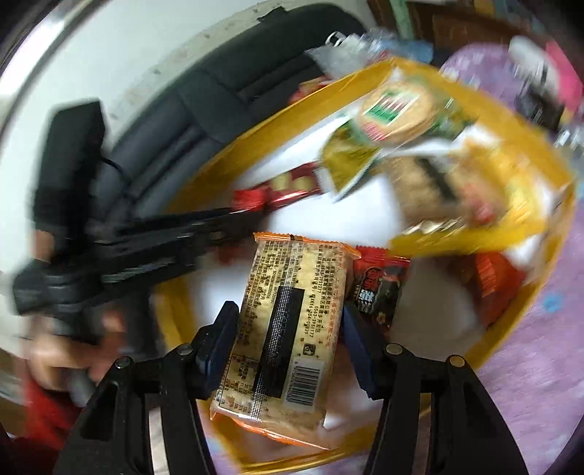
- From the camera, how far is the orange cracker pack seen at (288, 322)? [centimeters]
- The orange cracker pack seen at (288, 322) sits about 11cm away.
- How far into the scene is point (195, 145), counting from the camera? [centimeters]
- It's roughly 78cm from the lens.
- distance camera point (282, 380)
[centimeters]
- Its depth is about 10cm.
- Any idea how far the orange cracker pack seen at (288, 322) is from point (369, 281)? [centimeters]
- ~5cm
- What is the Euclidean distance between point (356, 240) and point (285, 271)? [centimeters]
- Somewhere around 6cm.
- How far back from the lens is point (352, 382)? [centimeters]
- Maybe 11cm.
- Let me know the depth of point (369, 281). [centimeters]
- Approximately 12cm.
